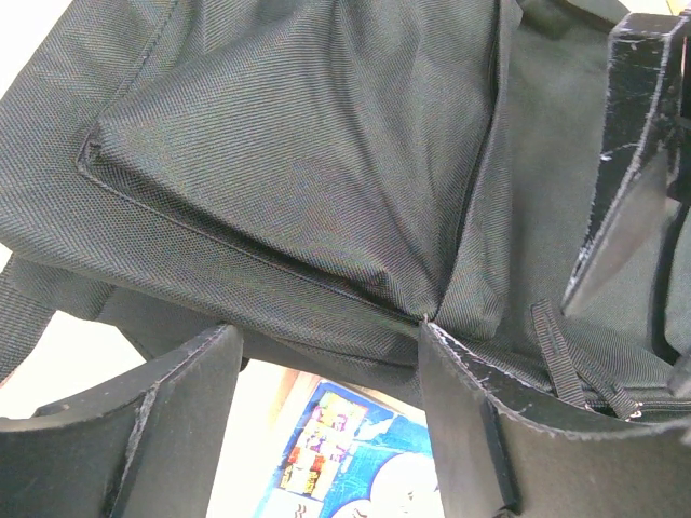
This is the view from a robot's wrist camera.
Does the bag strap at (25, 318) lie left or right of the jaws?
Left

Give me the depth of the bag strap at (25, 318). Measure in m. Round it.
0.18 m

